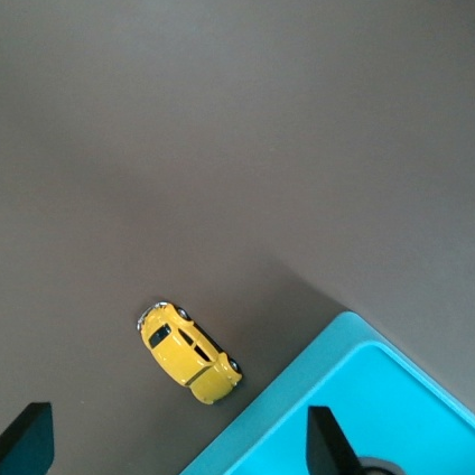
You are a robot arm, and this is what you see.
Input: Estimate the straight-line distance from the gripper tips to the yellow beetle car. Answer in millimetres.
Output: 224
